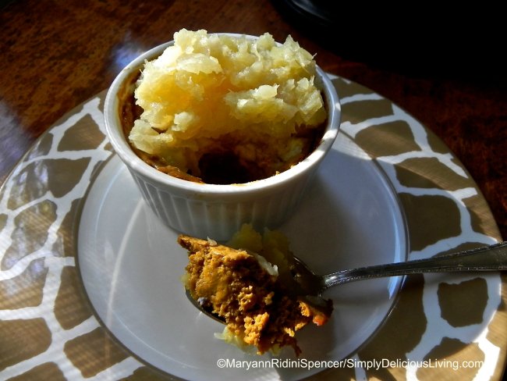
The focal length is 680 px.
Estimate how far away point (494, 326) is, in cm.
25.9
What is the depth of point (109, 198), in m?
0.296
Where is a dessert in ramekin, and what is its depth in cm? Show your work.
Position in the image: (228, 149)
Opposite edges: (107, 128), (331, 142)
Apparent span = √((331 − 107)² + (142 − 128)²) = 224 px
Physical span ≈ 8.7 cm
Distance from the camera = focal length × physical span ÷ apparent span = 680 × 8.7 ÷ 224 = 26.4 cm
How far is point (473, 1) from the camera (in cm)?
33.0
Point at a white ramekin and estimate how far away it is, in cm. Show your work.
Position in the image: (212, 197)
Opposite edges: (116, 153), (306, 188)
Apparent span = √((306 − 116)² + (188 − 153)²) = 193 px
Physical span ≈ 7.5 cm
Distance from the camera = focal length × physical span ÷ apparent span = 680 × 7.5 ÷ 193 = 26.4 cm
